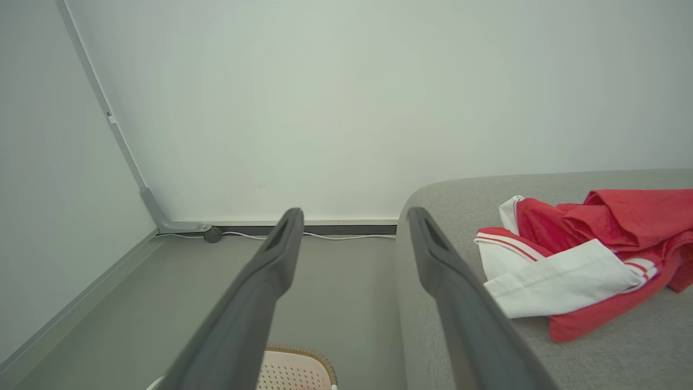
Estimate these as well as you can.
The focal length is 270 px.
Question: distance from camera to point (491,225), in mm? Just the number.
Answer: 373

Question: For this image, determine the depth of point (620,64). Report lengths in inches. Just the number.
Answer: 23.4

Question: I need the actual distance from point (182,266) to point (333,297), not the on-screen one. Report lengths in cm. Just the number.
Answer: 53.2

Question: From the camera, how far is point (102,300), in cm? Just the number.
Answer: 76.3

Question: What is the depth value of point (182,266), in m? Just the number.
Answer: 0.868

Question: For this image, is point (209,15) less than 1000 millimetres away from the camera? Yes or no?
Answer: yes

